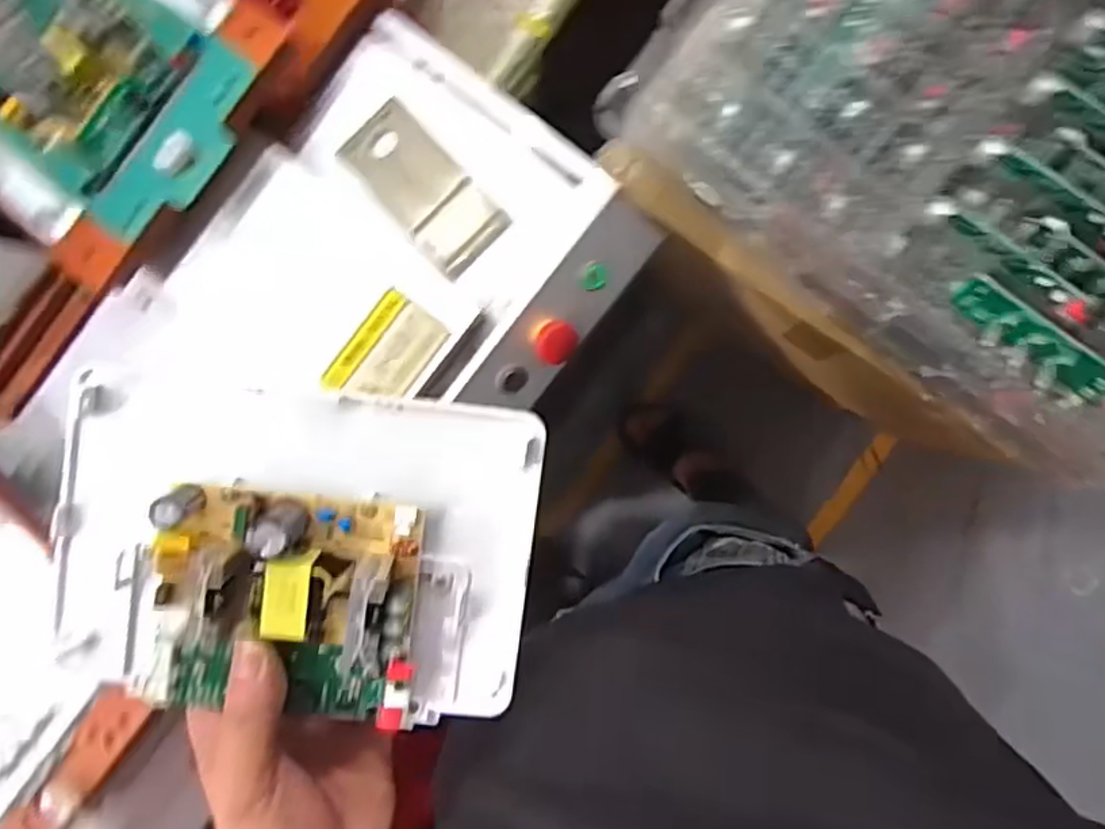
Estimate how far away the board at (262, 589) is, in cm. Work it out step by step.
Endpoints: (131, 605), (415, 605)
True size ≈ 10.8 cm
Size in pixels = 415 − 131 = 284 px
Focal length ≈ 760 px
Depth = focal length × true size / size in pixels = 760 × 10.8 / 284 = 28.9 cm
